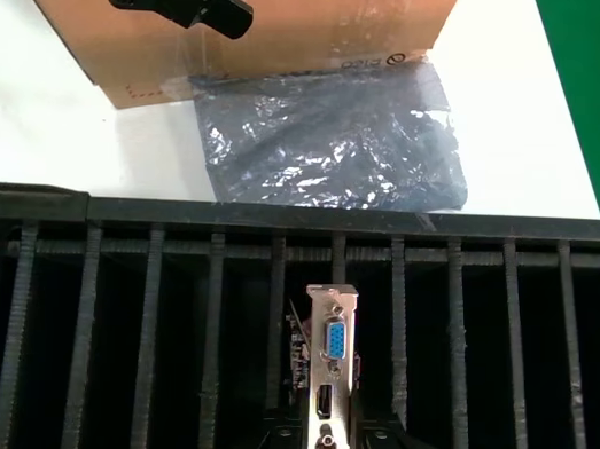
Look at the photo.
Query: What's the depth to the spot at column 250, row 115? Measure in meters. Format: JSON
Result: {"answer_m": 0.431}
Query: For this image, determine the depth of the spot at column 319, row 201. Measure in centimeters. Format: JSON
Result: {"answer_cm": 42.6}
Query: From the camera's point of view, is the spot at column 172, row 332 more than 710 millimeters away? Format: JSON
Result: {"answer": false}
